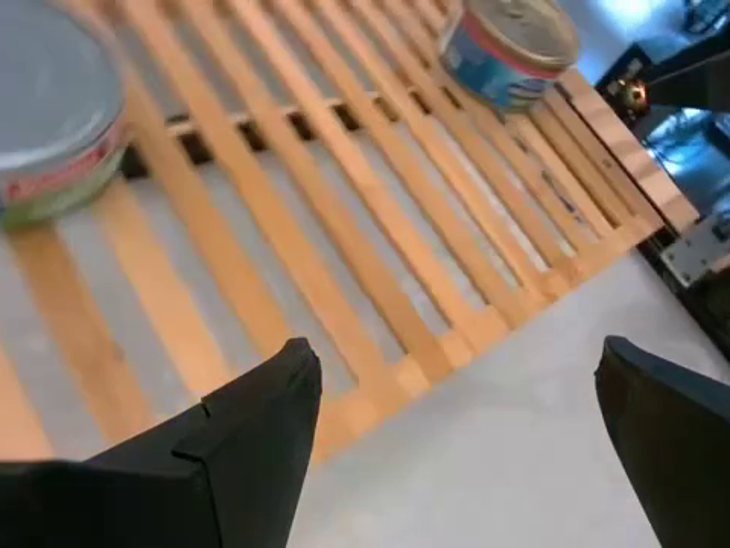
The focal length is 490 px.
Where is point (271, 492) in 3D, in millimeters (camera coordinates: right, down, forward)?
(-15, 35, 80)

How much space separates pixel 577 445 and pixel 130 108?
0.410 metres

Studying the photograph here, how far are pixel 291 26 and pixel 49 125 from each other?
15.6 centimetres

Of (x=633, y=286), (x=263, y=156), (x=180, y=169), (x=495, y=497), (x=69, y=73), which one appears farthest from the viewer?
(x=633, y=286)

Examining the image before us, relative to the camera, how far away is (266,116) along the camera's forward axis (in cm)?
24.7

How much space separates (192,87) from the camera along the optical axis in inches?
9.38

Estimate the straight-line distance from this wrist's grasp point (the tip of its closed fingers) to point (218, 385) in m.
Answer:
0.102

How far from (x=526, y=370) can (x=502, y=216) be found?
0.211 meters

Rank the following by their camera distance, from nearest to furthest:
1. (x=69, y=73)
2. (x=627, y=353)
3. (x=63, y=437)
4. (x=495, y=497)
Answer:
1. (x=627, y=353)
2. (x=63, y=437)
3. (x=69, y=73)
4. (x=495, y=497)

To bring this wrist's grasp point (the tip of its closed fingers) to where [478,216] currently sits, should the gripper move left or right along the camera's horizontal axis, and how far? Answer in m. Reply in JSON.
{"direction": "right", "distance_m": 0.041}

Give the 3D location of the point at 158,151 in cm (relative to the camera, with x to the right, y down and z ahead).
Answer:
(-8.6, -5.2, 21.6)

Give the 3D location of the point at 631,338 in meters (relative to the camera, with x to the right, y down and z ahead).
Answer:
(0.286, 0.069, 0.501)

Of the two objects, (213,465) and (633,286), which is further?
(633,286)

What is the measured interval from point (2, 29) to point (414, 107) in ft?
0.608

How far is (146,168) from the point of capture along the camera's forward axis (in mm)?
212

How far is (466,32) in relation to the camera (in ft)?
0.970

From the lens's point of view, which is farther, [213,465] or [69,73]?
[69,73]

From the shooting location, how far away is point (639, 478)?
0.275 feet

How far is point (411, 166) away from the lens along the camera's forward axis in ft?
0.859

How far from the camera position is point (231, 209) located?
22.4 cm

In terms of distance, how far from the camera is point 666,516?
7.6 cm

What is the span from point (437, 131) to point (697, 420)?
0.244 metres

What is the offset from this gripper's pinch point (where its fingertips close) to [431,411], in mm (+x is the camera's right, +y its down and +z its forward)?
(32, 89, 277)

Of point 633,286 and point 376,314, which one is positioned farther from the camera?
point 633,286

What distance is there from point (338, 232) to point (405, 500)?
217mm

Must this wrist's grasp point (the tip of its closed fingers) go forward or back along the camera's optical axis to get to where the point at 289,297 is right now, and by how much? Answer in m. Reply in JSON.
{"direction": "forward", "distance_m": 0.103}

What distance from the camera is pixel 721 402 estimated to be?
6.8 centimetres
